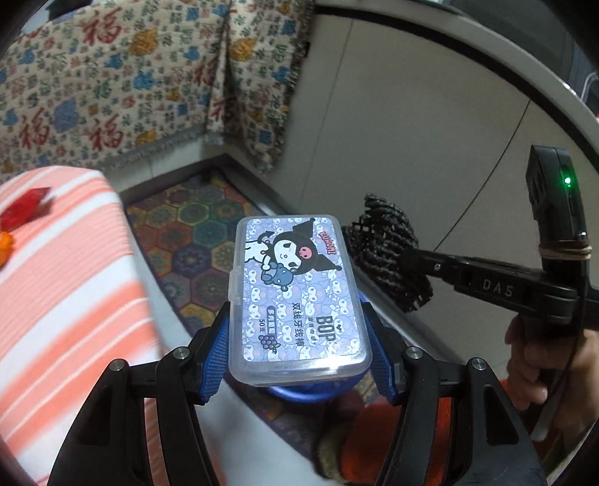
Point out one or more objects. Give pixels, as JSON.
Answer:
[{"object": "clear plastic floss-pick box", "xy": [298, 294]}, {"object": "red wrapper", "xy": [22, 209]}, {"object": "orange scrap", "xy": [2, 246]}, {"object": "striped tabletop", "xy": [63, 283]}]

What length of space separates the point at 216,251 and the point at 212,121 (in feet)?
1.515

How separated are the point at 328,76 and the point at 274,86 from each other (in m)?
0.164

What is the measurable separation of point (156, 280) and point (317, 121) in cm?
66.2

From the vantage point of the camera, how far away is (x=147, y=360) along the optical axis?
11.3 centimetres

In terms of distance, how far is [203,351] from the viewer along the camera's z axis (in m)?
0.073

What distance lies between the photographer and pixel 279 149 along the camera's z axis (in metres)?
0.710

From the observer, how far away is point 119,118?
0.489 m

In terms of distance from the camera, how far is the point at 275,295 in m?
0.099

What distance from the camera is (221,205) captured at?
88.7cm

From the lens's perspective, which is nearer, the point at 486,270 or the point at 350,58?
the point at 486,270

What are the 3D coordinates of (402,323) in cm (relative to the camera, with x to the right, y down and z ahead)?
(33.6, 26.1, 68.1)

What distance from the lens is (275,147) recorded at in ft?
2.298

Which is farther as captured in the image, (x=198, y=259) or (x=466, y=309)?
(x=198, y=259)

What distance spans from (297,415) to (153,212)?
0.849 metres

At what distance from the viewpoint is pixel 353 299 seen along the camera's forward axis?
10.1 cm

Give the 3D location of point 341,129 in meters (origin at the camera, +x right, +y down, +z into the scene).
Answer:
(0.108, -0.291, 0.544)
